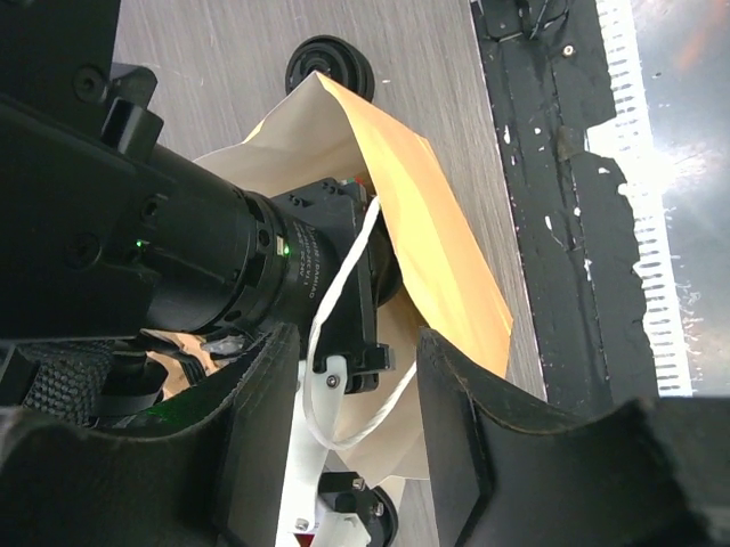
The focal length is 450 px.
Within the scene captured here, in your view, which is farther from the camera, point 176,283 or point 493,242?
point 493,242

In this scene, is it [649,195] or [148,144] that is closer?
[148,144]

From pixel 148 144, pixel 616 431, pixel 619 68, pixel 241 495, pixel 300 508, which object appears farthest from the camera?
pixel 619 68

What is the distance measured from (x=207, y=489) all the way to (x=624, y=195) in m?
0.451

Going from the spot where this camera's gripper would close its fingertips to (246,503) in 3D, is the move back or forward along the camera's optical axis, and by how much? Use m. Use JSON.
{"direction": "back", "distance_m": 0.070}

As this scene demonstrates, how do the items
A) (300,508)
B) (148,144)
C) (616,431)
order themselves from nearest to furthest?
(616,431), (148,144), (300,508)

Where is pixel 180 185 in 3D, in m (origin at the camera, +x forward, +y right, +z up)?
(0.126, -0.052, 0.026)

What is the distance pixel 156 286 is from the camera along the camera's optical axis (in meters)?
0.117

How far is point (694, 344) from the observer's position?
41.4cm

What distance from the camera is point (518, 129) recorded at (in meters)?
0.433

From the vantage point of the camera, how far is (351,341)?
0.183m

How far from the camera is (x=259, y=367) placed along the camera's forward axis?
10.1cm

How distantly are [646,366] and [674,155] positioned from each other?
0.650ft

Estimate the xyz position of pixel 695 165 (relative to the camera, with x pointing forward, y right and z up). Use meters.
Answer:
(0.391, 0.290, 0.097)

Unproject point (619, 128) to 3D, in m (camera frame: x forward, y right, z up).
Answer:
(0.404, 0.231, 0.135)

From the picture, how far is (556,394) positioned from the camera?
464 mm

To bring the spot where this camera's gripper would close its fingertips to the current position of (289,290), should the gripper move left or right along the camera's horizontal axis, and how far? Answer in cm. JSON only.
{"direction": "left", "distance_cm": 2.5}

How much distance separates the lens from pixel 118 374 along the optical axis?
0.128 m

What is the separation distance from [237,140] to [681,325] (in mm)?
511

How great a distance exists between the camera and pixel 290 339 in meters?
0.126

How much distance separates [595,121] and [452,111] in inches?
5.27

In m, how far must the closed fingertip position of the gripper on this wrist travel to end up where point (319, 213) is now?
0.078

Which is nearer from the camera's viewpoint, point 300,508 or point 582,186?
point 300,508

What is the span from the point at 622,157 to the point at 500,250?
13.8cm

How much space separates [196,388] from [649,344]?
457 millimetres

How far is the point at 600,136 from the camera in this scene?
1.345 feet

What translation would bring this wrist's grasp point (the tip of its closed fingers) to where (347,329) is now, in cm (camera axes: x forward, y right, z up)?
(3.6, -0.4, -0.4)
